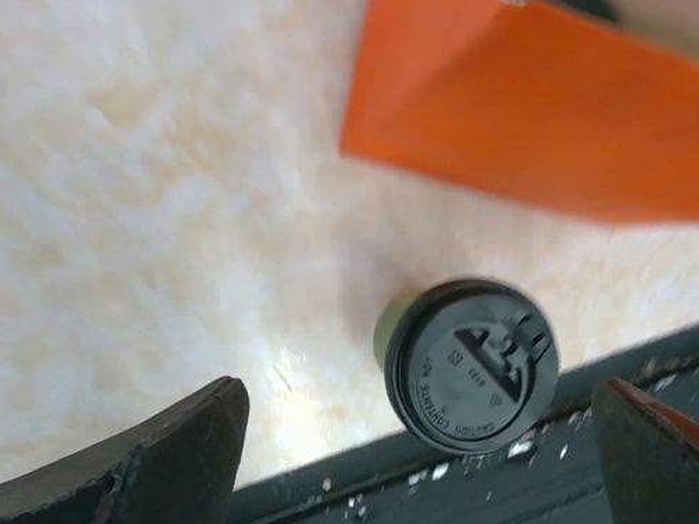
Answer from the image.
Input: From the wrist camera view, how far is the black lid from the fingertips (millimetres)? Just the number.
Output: 147
